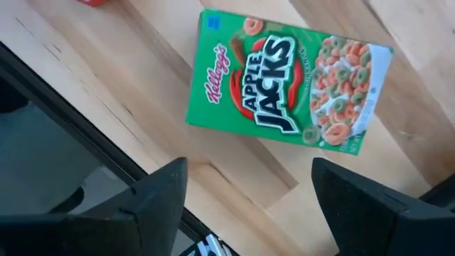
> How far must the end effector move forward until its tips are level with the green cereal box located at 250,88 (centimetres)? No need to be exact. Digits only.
4
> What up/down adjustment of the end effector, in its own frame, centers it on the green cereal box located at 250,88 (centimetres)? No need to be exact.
up 3
